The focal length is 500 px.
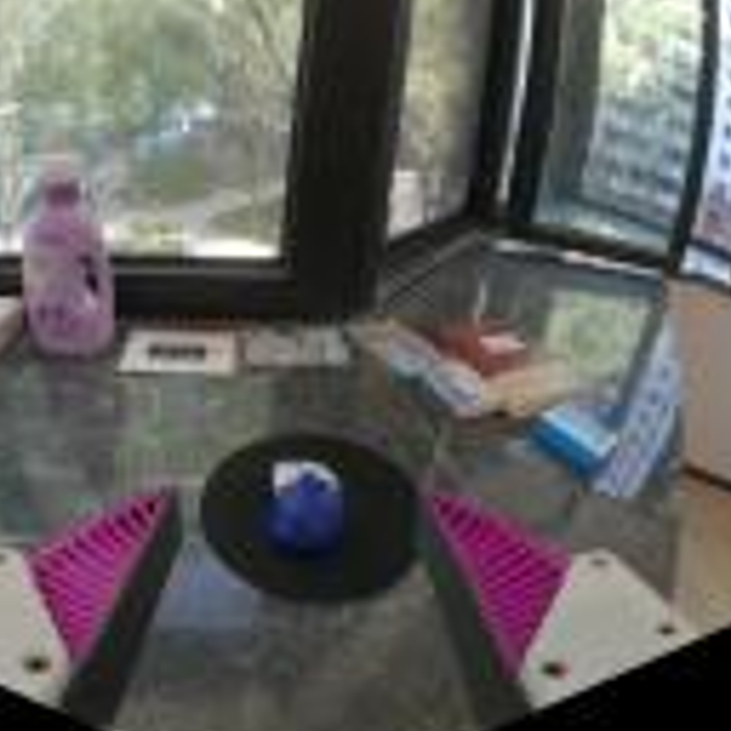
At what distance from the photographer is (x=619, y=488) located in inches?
21.44

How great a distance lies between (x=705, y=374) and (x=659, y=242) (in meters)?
0.748

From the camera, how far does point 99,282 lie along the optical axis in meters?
0.575

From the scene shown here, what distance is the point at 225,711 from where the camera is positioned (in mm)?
277

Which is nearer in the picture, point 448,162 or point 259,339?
point 259,339

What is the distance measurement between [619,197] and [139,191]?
4.251 feet

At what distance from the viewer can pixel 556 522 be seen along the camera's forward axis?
49.1cm

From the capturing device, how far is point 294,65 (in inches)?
24.27

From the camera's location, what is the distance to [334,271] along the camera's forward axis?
0.747 metres

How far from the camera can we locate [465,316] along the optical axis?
2.937 ft

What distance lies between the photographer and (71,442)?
18.48 inches

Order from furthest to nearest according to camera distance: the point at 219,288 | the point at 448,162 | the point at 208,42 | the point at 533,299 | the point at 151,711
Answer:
the point at 448,162, the point at 533,299, the point at 219,288, the point at 208,42, the point at 151,711

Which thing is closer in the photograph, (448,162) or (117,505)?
(117,505)

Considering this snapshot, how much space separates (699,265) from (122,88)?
6.761 feet

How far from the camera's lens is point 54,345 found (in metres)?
0.582

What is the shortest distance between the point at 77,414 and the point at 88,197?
34.9 cm

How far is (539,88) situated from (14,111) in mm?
1204

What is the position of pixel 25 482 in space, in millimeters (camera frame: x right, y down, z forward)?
(-331, 128, 405)

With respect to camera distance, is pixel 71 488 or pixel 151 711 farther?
pixel 71 488

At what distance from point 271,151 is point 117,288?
312 mm

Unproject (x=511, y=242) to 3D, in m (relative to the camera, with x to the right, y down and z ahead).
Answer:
(0.420, -0.336, 1.349)

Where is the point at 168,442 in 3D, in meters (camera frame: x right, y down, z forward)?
(-0.208, 0.087, 0.505)

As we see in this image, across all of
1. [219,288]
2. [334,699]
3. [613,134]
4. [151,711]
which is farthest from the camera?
[613,134]
